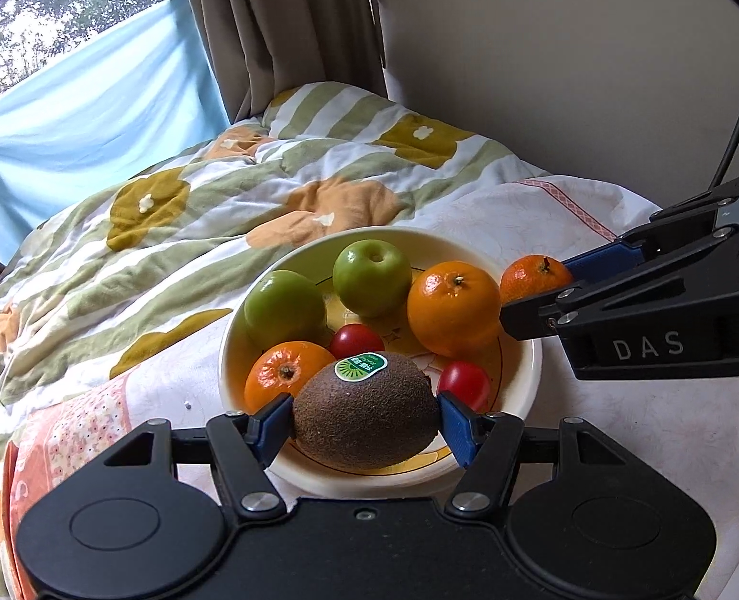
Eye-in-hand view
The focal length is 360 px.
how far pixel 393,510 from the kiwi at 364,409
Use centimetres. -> 6.4 cm
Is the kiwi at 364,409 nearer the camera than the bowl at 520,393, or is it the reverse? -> The kiwi
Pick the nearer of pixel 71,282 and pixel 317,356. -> Pixel 317,356
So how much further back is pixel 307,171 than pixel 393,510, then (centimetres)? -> 67.7 cm
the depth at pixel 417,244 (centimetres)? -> 27.2 cm
